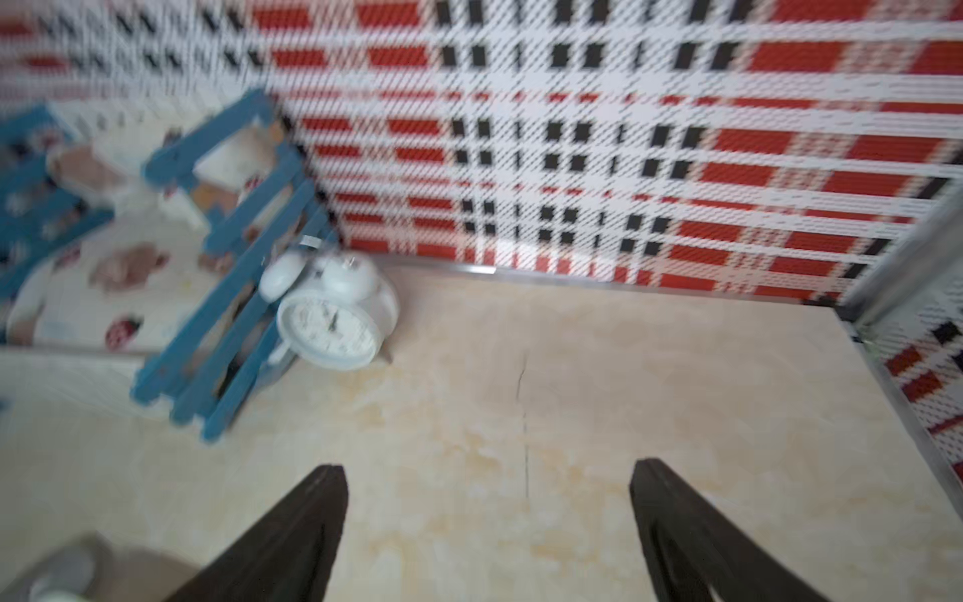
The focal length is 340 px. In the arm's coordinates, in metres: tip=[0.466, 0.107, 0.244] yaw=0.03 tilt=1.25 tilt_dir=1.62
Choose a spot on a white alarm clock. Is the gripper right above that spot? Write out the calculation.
White alarm clock: pixel (329, 323)
Where the gripper would land: (504, 595)
Offset right in the picture: about -0.170 m
Offset up in the picture: about 0.194 m
Picture right, in the arm's axes = (cos(yaw), sin(yaw)) = (cos(0.03), sin(0.03)) = (1.000, 0.030)
Picture up, in the arm's axes = (-sin(yaw), cos(yaw)) = (-0.030, 1.000)
Move = offset right * picture right + offset up * picture up = -0.170 * (1.000, 0.030) + 0.194 * (-0.030, 1.000) = (-0.176, 0.189) m
Target = tip + move = (0.466, 0.107) + (-0.176, 0.189) = (0.290, 0.296) m
Length of the move = sqrt((-0.176)^2 + 0.189^2) = 0.258 m
Lined up (within 0.02 m)? 0.258 >= 0.02, so no
